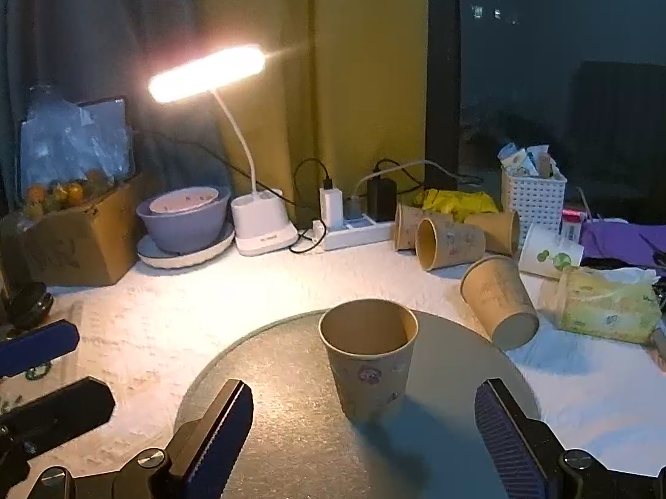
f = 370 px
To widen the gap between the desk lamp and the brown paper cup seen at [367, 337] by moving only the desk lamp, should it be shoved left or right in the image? left
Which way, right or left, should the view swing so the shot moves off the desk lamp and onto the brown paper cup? right
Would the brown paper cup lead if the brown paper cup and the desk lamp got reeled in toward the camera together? yes
